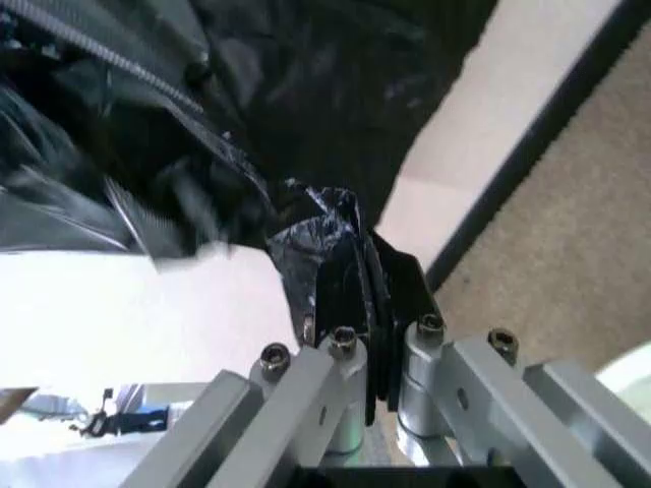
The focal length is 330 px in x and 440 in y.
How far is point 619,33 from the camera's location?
384 mm

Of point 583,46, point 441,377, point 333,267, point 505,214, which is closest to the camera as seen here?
point 441,377

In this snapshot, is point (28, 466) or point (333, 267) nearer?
point (333, 267)

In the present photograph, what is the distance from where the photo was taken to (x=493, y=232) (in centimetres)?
54.0

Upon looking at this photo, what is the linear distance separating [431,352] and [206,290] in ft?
1.487

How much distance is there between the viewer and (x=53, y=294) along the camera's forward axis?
1.428 ft

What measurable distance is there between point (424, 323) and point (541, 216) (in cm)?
48.0

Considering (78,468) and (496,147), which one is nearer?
(496,147)

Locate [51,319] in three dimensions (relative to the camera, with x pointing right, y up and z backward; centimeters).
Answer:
(-38.3, -7.6, -46.1)

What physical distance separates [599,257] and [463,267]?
20.2 centimetres

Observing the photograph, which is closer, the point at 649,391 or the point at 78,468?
the point at 649,391

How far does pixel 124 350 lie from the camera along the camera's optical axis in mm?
538

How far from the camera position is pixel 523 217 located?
498 millimetres

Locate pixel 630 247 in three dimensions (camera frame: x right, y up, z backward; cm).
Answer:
(36.5, 0.1, -38.7)

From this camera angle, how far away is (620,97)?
0.401 metres

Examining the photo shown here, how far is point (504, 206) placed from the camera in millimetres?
525

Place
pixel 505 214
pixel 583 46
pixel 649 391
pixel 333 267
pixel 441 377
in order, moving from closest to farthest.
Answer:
1. pixel 441 377
2. pixel 333 267
3. pixel 649 391
4. pixel 583 46
5. pixel 505 214

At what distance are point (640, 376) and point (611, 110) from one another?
0.358 meters

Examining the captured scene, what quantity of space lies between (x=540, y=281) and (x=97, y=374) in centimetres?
71.1

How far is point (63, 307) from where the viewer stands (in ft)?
1.486

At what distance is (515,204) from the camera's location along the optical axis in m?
0.510

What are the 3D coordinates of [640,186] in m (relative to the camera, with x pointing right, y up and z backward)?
(0.372, 0.054, -0.381)

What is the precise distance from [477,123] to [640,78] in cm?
18.3
